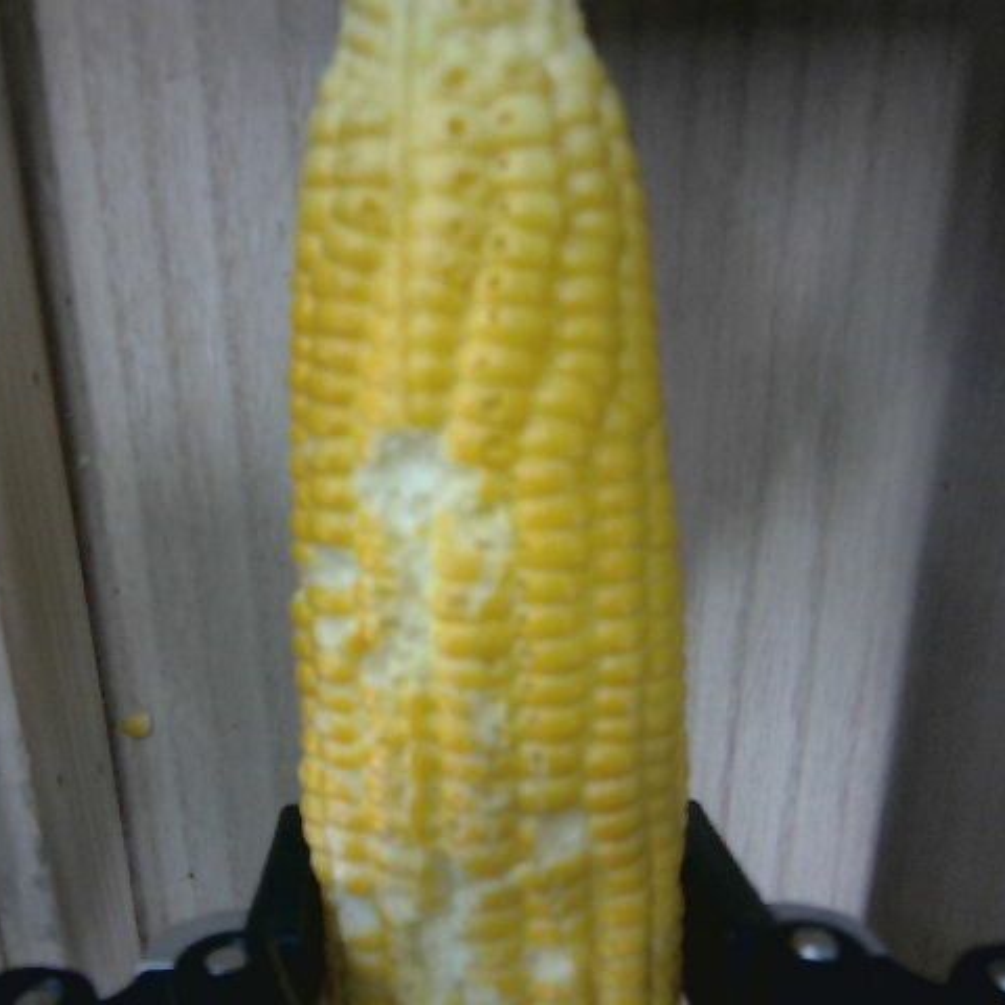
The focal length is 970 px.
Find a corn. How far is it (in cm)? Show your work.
Pixel: (488, 612)
Edge pixels: (296, 506), (670, 499)
Size in the image = sqrt((670 - 296)^2 + (506 - 499)^2) = 374 px
True size: about 4.3 cm
Depth = focal length * true size / size in the image = 970 * 4.3 / 374 = 11.2 cm
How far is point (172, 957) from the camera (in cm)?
11.2
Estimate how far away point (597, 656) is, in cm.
10.9
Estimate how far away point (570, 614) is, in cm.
10.6
